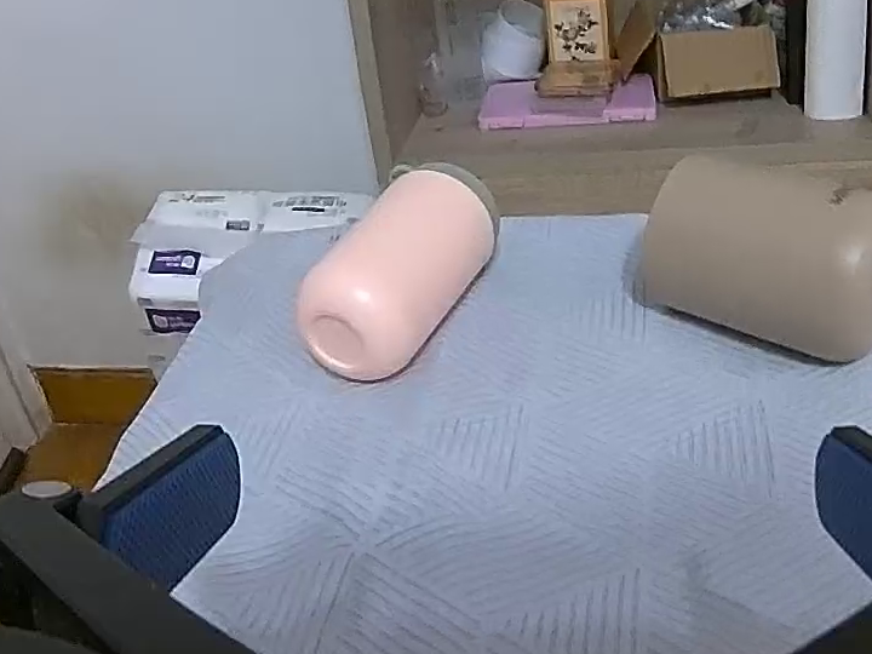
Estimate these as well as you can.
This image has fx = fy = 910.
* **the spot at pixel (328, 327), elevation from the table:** 36 mm
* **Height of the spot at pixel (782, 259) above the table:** 54 mm
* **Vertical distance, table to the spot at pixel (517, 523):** 0 mm
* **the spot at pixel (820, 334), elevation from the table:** 23 mm
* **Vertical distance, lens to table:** 239 mm
